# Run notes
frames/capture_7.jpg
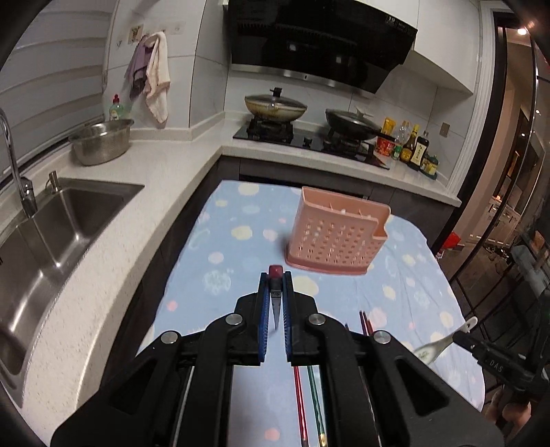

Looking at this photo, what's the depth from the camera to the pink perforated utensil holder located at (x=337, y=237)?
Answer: 360 millimetres
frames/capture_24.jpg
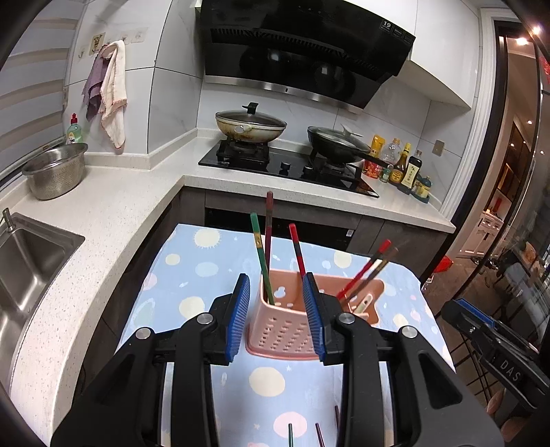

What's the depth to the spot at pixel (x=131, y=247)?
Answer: 353 millimetres
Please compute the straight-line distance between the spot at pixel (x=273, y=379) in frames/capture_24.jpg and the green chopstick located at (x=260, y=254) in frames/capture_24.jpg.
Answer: 200 millimetres
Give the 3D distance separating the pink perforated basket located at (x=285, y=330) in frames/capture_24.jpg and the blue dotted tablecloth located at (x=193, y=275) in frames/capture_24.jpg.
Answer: 232 millimetres
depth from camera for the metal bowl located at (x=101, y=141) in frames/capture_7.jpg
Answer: 472 millimetres
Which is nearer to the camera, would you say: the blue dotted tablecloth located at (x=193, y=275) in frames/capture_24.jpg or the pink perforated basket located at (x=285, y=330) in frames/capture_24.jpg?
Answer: the pink perforated basket
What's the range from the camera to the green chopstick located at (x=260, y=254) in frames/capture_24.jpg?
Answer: 242 millimetres
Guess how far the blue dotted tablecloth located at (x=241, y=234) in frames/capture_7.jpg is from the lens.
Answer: 454 millimetres
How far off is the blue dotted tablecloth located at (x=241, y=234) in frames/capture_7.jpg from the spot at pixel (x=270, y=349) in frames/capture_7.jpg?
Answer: 253 millimetres
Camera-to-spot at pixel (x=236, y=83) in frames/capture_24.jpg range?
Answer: 919 millimetres
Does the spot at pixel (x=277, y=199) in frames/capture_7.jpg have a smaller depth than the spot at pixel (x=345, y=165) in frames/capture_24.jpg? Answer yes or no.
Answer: yes
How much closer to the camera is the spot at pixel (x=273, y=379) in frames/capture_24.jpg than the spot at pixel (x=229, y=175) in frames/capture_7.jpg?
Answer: 593 millimetres
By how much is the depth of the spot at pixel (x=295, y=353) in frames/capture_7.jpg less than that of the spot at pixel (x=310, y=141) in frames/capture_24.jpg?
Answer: 859 millimetres
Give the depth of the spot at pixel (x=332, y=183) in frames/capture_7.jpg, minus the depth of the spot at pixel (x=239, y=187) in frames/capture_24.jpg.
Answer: 188 millimetres
